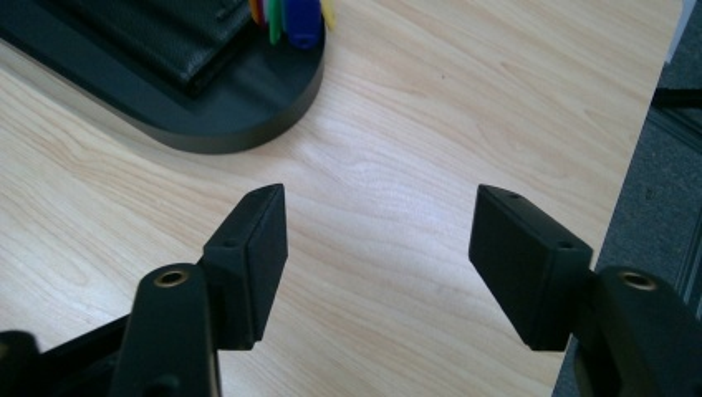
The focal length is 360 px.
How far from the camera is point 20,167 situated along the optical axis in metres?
0.23

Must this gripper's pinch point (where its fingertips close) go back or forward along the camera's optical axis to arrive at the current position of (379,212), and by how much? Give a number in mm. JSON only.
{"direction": "forward", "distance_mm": 128}

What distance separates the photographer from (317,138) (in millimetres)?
252

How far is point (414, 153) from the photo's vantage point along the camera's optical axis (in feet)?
0.84

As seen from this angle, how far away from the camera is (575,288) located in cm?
7.3

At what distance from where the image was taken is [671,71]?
44.25 inches

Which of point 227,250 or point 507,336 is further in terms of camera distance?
point 507,336

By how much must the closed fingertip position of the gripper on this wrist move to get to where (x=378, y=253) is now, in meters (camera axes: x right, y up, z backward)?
(0.009, -0.029, -0.120)

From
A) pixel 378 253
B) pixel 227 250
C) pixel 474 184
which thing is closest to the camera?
pixel 227 250

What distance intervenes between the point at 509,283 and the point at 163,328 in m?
0.07

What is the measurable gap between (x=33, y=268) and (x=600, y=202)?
373 mm

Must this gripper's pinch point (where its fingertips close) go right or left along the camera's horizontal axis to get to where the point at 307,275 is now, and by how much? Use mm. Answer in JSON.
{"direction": "left", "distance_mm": 36}

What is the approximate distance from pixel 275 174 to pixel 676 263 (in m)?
1.19

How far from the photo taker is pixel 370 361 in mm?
214

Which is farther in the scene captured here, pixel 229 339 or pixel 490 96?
pixel 490 96

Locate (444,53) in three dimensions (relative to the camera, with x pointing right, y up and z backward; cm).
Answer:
(7.4, 11.4, -28.4)

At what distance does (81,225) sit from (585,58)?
0.39 metres

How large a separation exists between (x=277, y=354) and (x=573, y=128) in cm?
26.8

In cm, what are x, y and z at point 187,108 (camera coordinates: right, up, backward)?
(-11.1, 6.2, -24.5)

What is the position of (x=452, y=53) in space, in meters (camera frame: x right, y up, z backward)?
(0.081, 0.115, -0.284)

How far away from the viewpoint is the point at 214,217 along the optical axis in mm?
229

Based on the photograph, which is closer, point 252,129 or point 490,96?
point 252,129

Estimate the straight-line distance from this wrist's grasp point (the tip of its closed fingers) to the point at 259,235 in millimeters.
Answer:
44

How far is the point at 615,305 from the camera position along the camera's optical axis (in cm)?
6.1

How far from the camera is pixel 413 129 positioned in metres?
0.26

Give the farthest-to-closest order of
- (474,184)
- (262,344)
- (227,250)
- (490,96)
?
(490,96) > (474,184) > (262,344) > (227,250)

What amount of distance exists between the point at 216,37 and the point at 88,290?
17.7 cm
